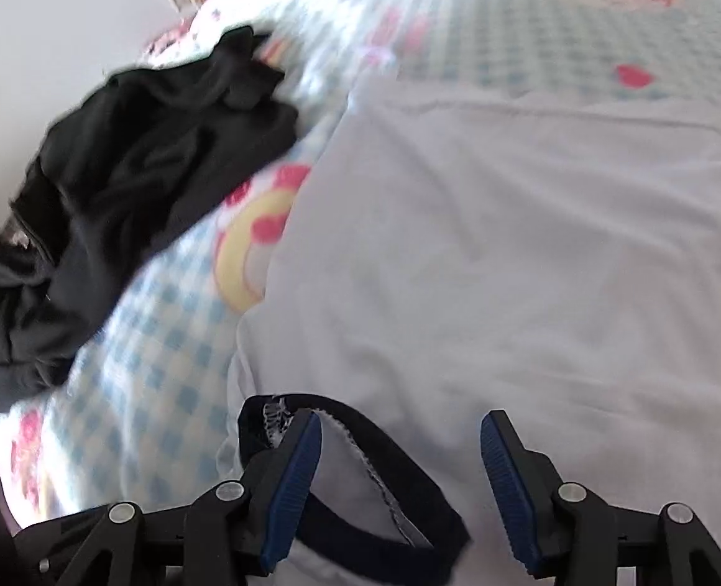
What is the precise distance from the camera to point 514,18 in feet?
1.065

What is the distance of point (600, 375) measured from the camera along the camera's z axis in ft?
0.431

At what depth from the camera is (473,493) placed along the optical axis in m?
0.125

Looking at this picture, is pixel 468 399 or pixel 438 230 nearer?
pixel 468 399

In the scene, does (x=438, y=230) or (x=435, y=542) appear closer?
(x=435, y=542)

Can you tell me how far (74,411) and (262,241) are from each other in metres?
0.196

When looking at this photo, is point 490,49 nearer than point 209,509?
No

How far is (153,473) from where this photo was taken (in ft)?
0.591

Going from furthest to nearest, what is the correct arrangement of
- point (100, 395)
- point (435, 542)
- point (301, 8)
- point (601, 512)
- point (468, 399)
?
point (301, 8), point (100, 395), point (468, 399), point (435, 542), point (601, 512)

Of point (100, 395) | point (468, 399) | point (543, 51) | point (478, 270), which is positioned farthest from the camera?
point (543, 51)

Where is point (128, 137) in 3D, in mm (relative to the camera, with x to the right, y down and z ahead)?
(-251, -170, 332)

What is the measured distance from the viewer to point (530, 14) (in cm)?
32.2

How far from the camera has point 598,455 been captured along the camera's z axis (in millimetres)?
116

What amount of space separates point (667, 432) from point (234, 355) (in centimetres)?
21.6

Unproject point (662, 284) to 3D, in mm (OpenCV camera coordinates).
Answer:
(143, -7, 140)

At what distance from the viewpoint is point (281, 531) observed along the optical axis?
7.2 centimetres

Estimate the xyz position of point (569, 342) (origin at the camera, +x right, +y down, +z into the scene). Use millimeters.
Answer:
(88, 20, 144)

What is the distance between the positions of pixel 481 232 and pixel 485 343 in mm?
65

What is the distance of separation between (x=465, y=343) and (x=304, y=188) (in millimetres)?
166

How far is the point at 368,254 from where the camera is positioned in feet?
0.686

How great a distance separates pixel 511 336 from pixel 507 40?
320 millimetres

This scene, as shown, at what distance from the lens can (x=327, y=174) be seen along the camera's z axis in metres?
0.265

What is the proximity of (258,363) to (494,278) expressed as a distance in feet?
0.413
